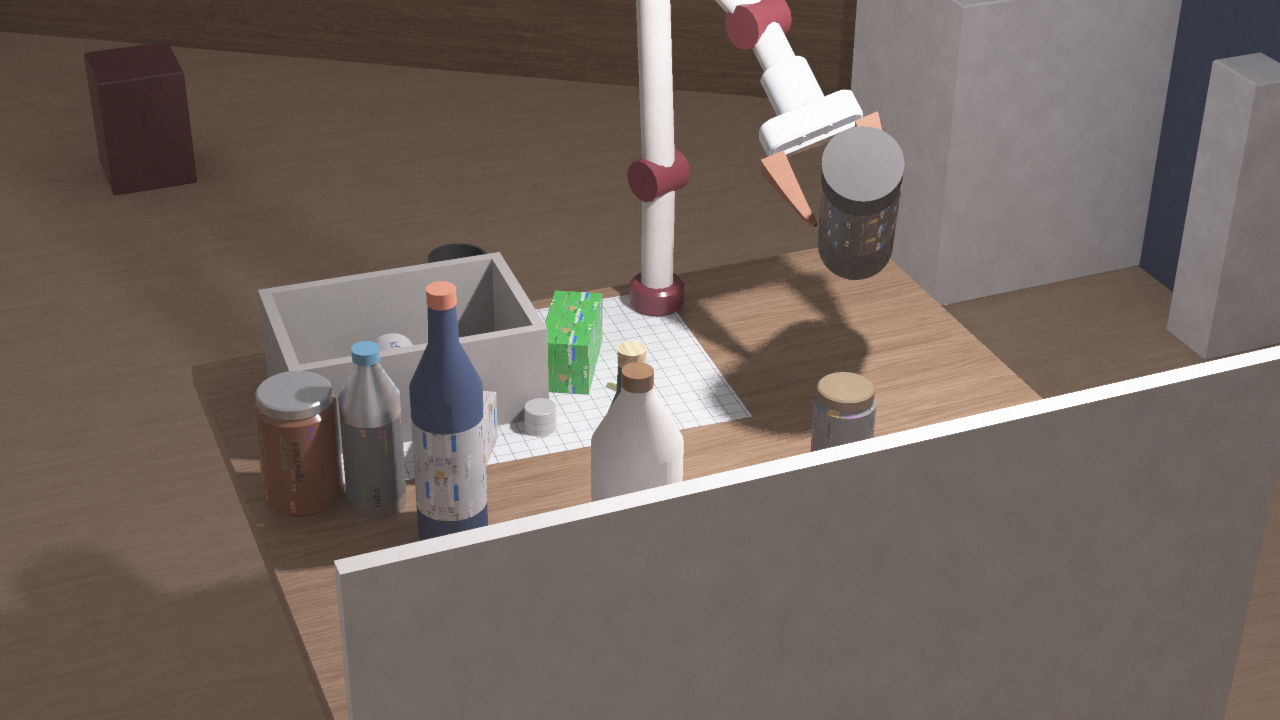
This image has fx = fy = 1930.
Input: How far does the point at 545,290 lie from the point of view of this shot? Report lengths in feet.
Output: 13.8
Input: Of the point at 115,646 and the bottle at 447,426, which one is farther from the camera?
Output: point at 115,646
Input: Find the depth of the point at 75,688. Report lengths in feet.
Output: 10.1
